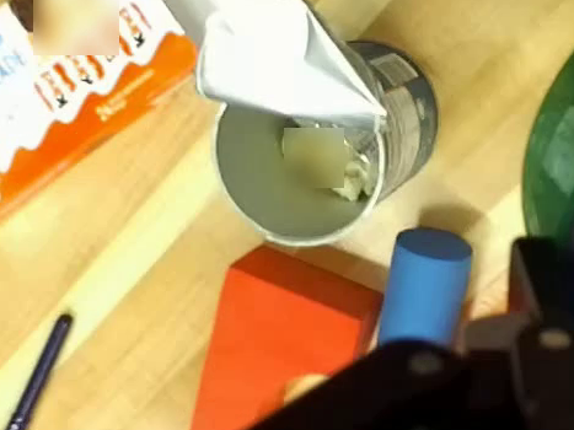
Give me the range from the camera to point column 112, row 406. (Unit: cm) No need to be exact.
57
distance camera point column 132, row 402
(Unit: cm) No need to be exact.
57
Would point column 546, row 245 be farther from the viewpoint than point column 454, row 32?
no
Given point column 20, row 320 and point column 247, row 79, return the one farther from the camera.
point column 20, row 320
